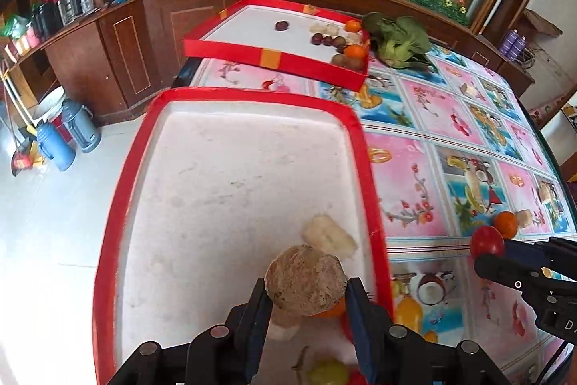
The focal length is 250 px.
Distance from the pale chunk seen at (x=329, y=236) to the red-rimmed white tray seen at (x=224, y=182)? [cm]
9.9 centimeters
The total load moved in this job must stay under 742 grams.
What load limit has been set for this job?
742 grams
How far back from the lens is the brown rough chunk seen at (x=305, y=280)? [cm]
10.4 centimeters
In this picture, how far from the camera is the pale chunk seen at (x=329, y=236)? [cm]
17.1 centimeters
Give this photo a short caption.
Robot grippers sorting food at a table
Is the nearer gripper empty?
No, it's holding something.
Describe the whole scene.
Two white trays with red rims sit on a table with a colourful patterned cloth, and black grippers are working over it. One gripper holds a round tan chunk above the nearer tray, while another at the right is by a red fruit or vegetable. Leafy greens lie near the far tray, and wooden cabinets and blue containers stand in the background.
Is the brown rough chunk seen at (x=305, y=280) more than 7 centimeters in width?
nope
